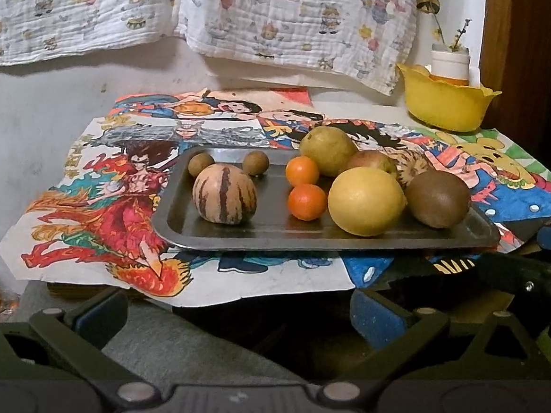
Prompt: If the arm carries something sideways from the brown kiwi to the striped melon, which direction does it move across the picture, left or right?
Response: left

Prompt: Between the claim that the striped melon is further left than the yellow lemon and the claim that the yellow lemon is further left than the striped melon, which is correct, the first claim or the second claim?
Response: the first claim

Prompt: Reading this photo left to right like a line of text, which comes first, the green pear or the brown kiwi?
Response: the green pear

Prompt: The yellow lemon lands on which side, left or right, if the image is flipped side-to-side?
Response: left

